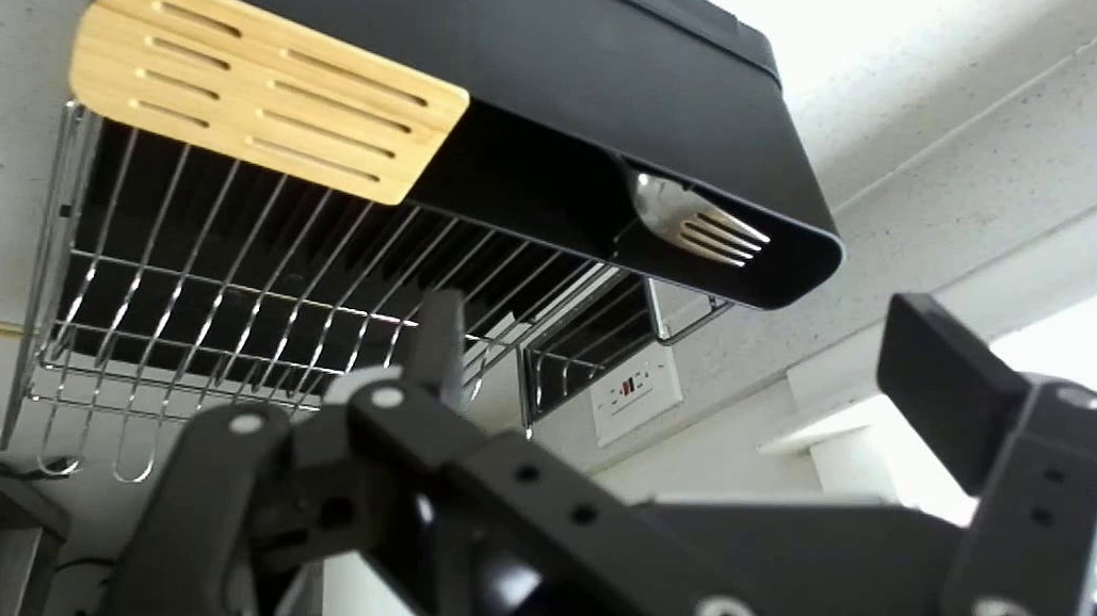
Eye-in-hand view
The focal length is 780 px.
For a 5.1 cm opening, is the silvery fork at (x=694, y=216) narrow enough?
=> Yes
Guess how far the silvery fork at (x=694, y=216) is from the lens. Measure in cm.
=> Around 31.1 cm
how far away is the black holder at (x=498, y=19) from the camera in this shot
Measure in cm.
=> Around 28.3 cm
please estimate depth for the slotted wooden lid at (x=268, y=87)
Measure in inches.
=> Around 9.3 in
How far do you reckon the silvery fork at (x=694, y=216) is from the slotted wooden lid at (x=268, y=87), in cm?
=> Around 16.7 cm
